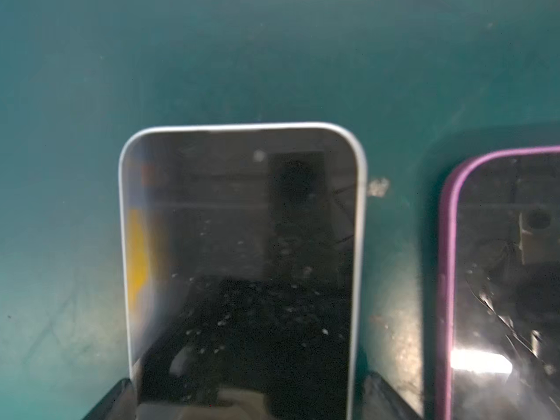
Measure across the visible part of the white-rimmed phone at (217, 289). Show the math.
Physical size: about 7.3 cm
Edge pixels: (125, 289), (359, 289)
Size in pixels = 359 - 125 = 234 px
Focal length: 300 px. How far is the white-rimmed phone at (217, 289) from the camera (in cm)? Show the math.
Distance from the camera = focal length * physical size / size in pixels = 300 * 7.3 / 234 = 9.4 cm
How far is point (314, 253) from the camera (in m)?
0.084
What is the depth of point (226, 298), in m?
0.090
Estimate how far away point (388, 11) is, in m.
0.076
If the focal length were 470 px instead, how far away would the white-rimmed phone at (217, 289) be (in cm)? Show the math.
Distance from the camera = focal length * physical size / size in pixels = 470 * 7.3 / 234 = 14.7 cm
